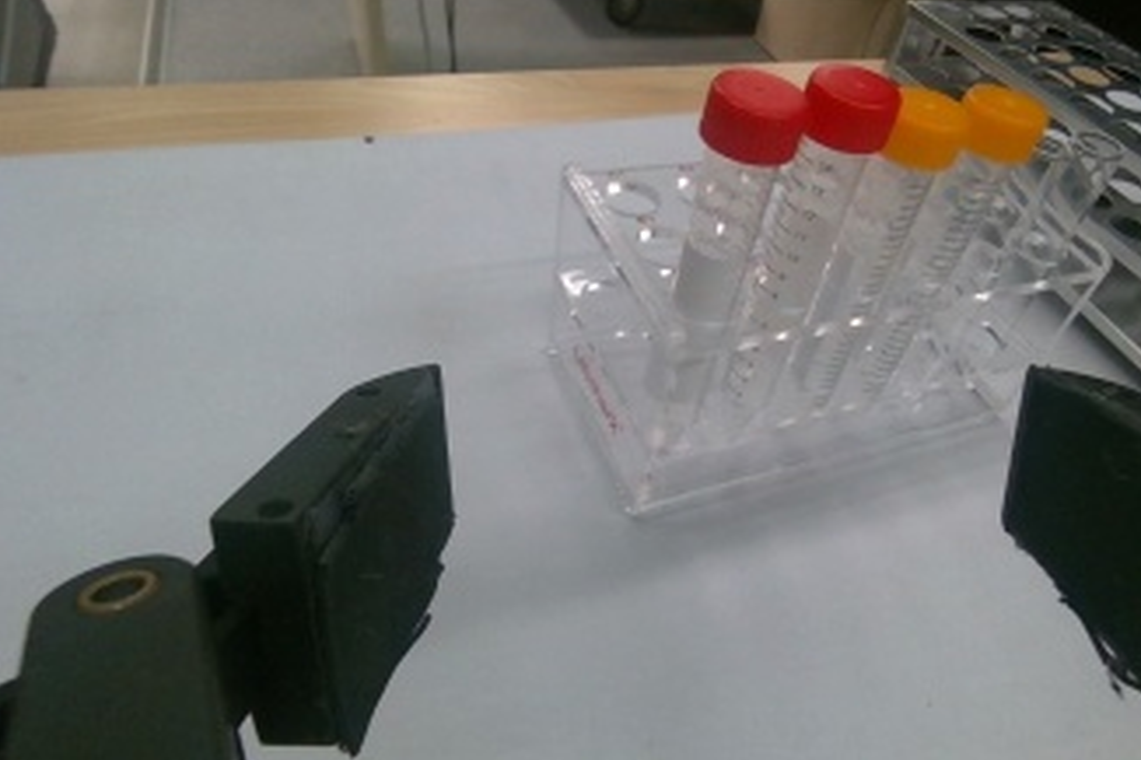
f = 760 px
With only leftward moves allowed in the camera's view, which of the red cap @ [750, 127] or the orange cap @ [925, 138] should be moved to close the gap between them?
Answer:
the orange cap
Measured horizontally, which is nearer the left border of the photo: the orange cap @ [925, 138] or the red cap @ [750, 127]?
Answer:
the red cap
